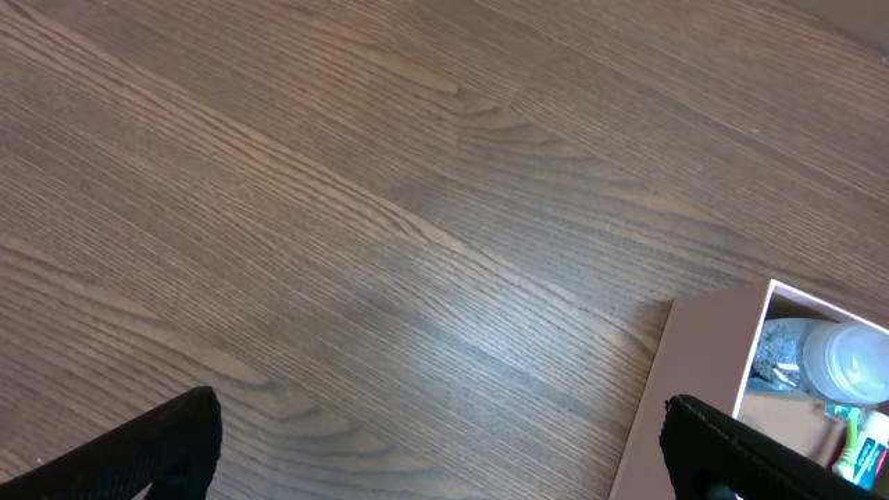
| the bottle near (820, 359) approach depth from fingertips | 12.1 centimetres |
| lateral correction for the bottle near (820, 359) | right |
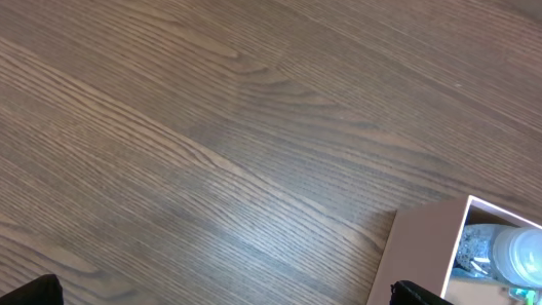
| the bottle near (505, 254) approach depth from fingertips | 12.1 centimetres |
| lateral correction for the bottle near (505, 254) | right |
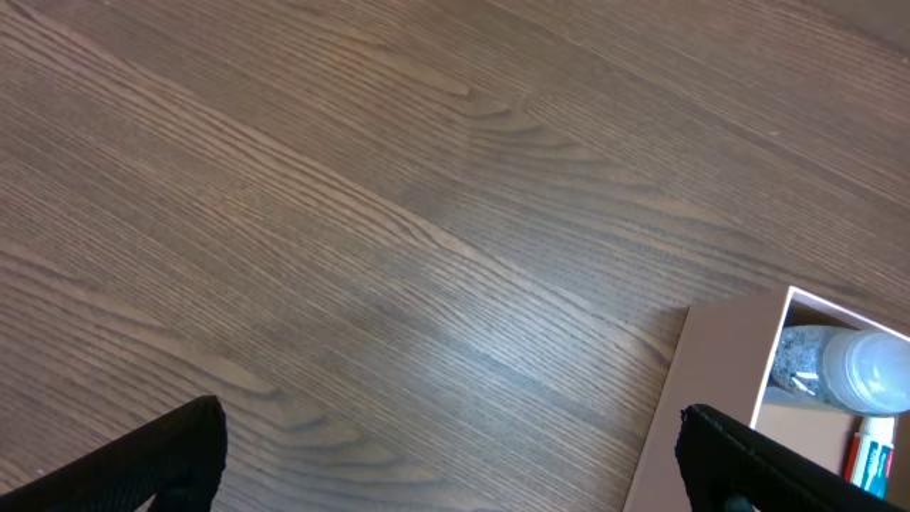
| the bottle near (842, 367) approach depth from fingertips | 12.0 centimetres |
| lateral correction for the bottle near (842, 367) | right |
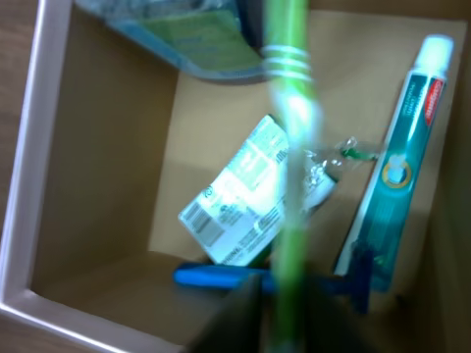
| the container near (134, 130) approach depth from fingertips | 11.5 centimetres |
| lateral correction for the container near (134, 130) | left |
